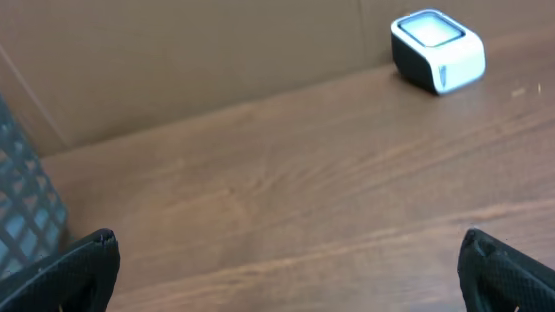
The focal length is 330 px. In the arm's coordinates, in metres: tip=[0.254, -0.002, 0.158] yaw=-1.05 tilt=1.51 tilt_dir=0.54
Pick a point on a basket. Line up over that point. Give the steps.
Basket: at (2, 192)
Spot straight below the gripper: below the image
Error right in the image ≈ -0.262 m
Error up in the image ≈ 0.149 m
Image right, in the arm's axes = (cos(yaw), sin(yaw)) = (cos(-1.05), sin(-1.05)) = (0.498, -0.867)
Image up, in the arm's axes = (-sin(yaw), cos(yaw)) = (0.867, 0.498)
Move = error right · image right + error up · image up = -0.262 · (0.498, -0.867) + 0.149 · (0.867, 0.498) = (-0.001, 0.301) m
Goal = tip + move = (0.254, -0.002) + (-0.001, 0.301) = (0.253, 0.299) m
Distance to move = √((-0.001)² + 0.301²) = 0.301 m
Already lined up (within 0.02 m)? 0.301 ≥ 0.02, so no
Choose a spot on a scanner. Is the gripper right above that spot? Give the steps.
Scanner: at (438, 52)
Spot straight below the gripper: below the image
Error right in the image ≈ 0.197 m
Error up in the image ≈ 0.377 m
Image right, in the arm's axes = (cos(yaw), sin(yaw)) = (cos(-1.05), sin(-1.05)) = (0.498, -0.867)
Image up, in the arm's axes = (-sin(yaw), cos(yaw)) = (0.867, 0.498)
Move = error right · image right + error up · image up = 0.197 · (0.498, -0.867) + 0.377 · (0.867, 0.498) = (0.425, 0.017) m
Goal = tip + move = (0.254, -0.002) + (0.425, 0.017) = (0.679, 0.015) m
Distance to move = √(0.425² + 0.017²) = 0.425 m
Lined up (within 0.02 m)? 0.425 ≥ 0.02, so no
